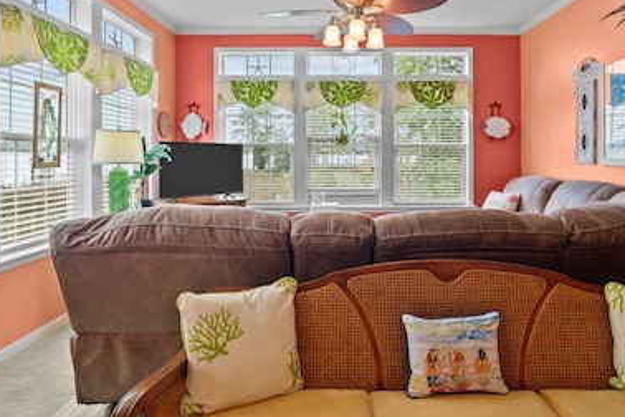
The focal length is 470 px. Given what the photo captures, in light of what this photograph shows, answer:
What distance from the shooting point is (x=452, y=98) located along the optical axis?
539 cm

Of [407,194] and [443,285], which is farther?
[407,194]

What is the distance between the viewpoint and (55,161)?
11.5ft

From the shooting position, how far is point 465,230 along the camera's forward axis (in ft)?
6.01

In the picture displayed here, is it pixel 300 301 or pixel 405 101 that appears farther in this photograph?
pixel 405 101

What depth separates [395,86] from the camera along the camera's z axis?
545cm

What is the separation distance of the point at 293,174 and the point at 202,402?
4238 millimetres

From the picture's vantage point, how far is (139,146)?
151 inches

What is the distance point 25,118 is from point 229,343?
249cm

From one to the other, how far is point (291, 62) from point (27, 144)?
314 centimetres

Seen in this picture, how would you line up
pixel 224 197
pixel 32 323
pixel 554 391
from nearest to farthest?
pixel 554 391
pixel 32 323
pixel 224 197

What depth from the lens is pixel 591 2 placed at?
374 cm

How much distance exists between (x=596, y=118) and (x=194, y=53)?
171 inches

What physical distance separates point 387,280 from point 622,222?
3.37 feet

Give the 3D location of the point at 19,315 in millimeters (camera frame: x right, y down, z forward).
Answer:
(-1796, 638, 3148)

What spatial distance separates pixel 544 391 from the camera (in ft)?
5.55

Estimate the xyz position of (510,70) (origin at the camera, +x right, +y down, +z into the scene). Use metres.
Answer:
(2.34, -1.64, 5.30)

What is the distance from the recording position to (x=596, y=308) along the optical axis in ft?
5.61

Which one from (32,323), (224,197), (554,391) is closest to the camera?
(554,391)

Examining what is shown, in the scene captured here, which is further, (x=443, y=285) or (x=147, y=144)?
(x=147, y=144)

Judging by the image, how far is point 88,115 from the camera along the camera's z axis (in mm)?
3915

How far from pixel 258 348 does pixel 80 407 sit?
1.36 m

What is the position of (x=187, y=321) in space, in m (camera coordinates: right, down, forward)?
(-0.40, 0.36, 1.64)
